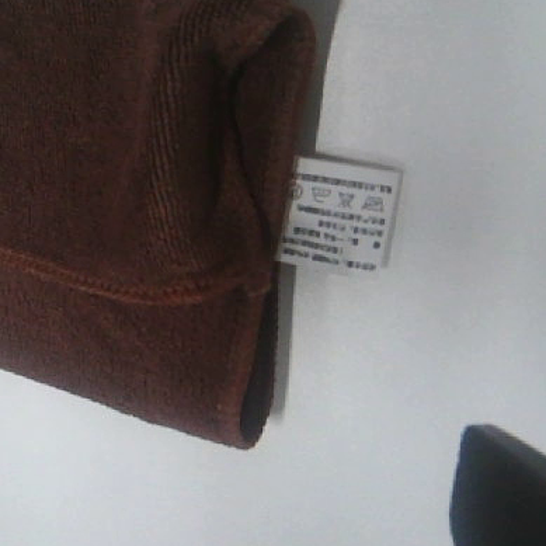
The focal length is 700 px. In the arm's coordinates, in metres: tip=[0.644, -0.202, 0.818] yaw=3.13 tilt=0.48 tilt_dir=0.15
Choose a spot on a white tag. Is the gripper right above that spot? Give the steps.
White tag: at (340, 219)
Spot straight below the gripper: (324, 323)
Error right in the picture ~ 0.001 m
Error up in the picture ~ 0.028 m
Picture right, in the arm's axes = (cos(yaw), sin(yaw)) = (cos(3.13), sin(3.13)) = (-1.000, 0.012)
Picture up, in the arm's axes = (-sin(yaw), cos(yaw)) = (-0.012, -1.000)
Move = error right * picture right + error up * picture up = 0.001 * (-1.000, 0.012) + 0.028 * (-0.012, -1.000) = (-0.001, -0.028) m
Goal = tip + move = (0.644, -0.202) + (-0.001, -0.028) = (0.643, -0.230) m
Length of the move = sqrt((-0.001)**2 + (-0.028)**2) = 0.028 m
Lined up (within 0.02 m)? 0.028 >= 0.02, so no
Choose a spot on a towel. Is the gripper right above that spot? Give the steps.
Towel: at (28, 184)
Spot straight below the gripper: (324, 323)
Error right in the picture ~ -0.081 m
Error up in the picture ~ 0.028 m
Picture right, in the arm's axes = (cos(yaw), sin(yaw)) = (cos(3.13), sin(3.13)) = (-1.000, 0.012)
Picture up, in the arm's axes = (-sin(yaw), cos(yaw)) = (-0.012, -1.000)
Move = error right * picture right + error up * picture up = -0.081 * (-1.000, 0.012) + 0.028 * (-0.012, -1.000) = (0.081, -0.029) m
Goal = tip + move = (0.644, -0.202) + (0.081, -0.029) = (0.725, -0.231) m
Length of the move = sqrt(0.081**2 + (-0.029)**2) = 0.086 m
Lined up (within 0.02 m)? 0.086 >= 0.02, so no
